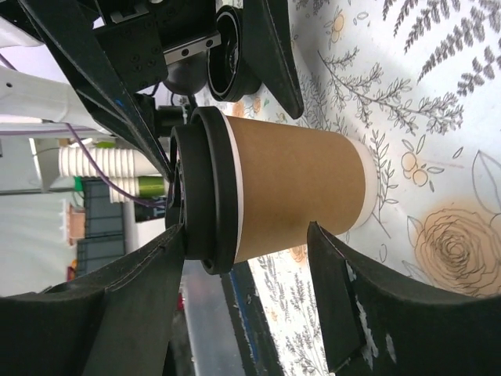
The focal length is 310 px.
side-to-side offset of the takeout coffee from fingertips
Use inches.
Right 0.2 inches

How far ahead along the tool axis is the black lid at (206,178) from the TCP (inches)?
Approximately 0.3 inches

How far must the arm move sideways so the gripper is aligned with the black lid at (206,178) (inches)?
Left 0.7 inches

